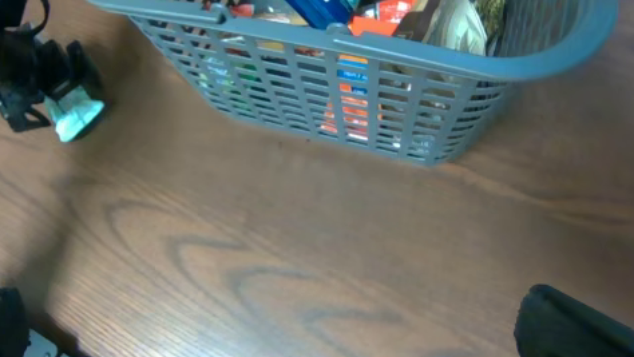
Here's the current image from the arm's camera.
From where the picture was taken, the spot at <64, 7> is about 73 centimetres away.
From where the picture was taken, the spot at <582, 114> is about 57 centimetres away.
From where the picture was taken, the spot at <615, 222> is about 52 centimetres away.
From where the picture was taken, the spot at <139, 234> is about 56 centimetres away.
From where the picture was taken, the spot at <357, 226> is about 54 centimetres away.
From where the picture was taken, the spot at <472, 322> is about 49 centimetres away.
